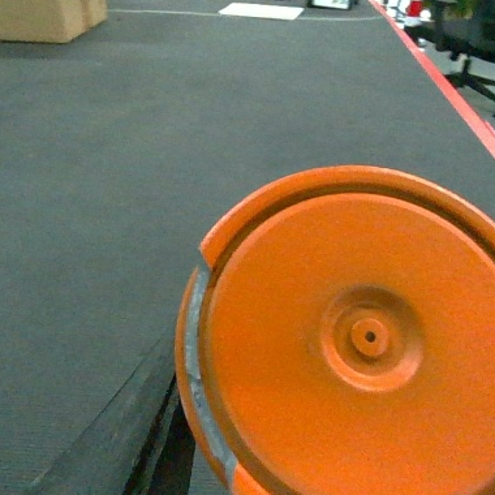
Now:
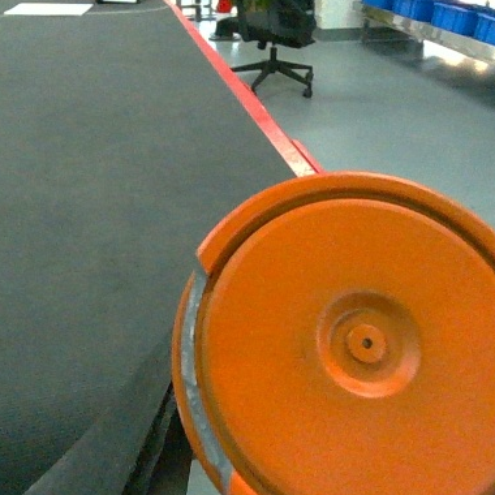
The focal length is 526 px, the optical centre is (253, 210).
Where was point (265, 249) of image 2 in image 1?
moved
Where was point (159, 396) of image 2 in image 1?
on the gripper
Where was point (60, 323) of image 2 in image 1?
hidden
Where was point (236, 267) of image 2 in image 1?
moved
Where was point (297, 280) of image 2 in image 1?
moved
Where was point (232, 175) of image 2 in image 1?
hidden
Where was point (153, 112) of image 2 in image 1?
[381, 143]
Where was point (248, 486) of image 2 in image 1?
moved
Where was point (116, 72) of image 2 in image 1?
[336, 89]
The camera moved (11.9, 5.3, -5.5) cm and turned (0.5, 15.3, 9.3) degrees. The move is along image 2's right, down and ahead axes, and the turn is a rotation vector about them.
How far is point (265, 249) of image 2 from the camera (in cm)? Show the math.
Match in image 1: it moved, so can't triangulate
Depth: about 6.7 cm
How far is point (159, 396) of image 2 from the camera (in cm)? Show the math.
Match in image 1: it moves with the camera, so can't triangulate
Depth: about 6.9 cm
